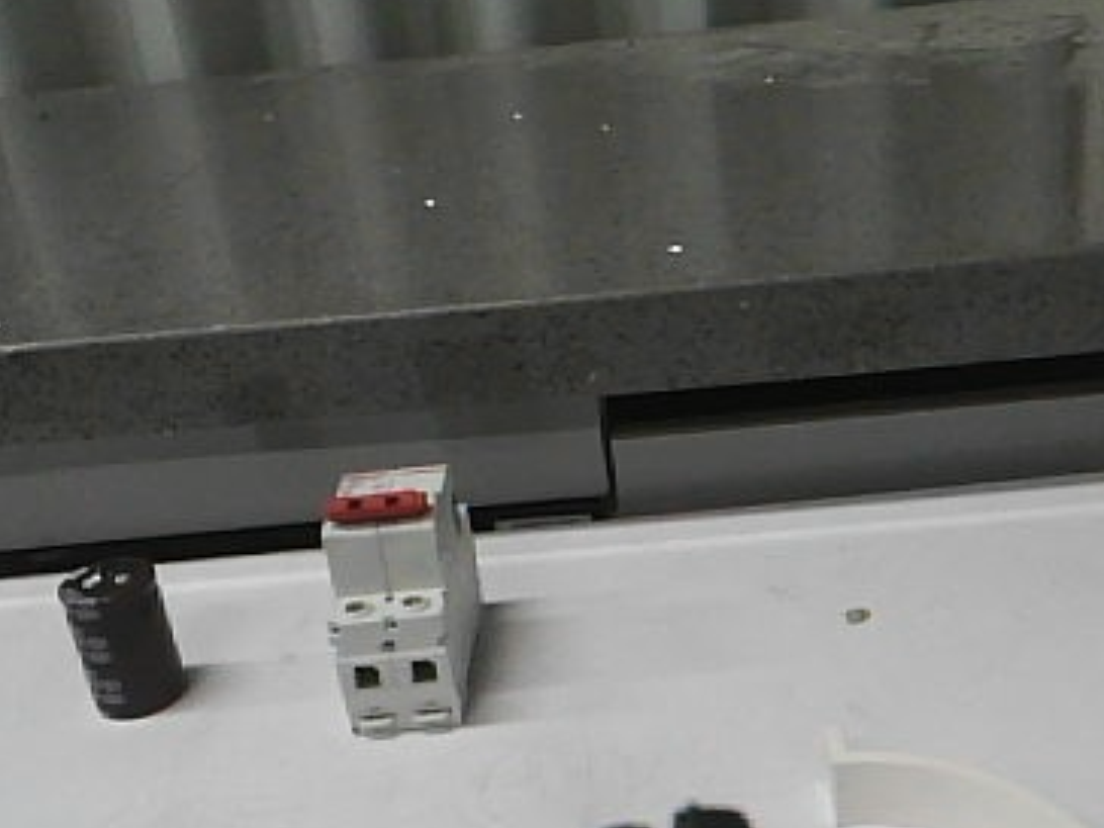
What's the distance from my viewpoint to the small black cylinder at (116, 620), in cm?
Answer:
47.7
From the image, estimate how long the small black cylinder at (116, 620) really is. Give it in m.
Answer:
0.052
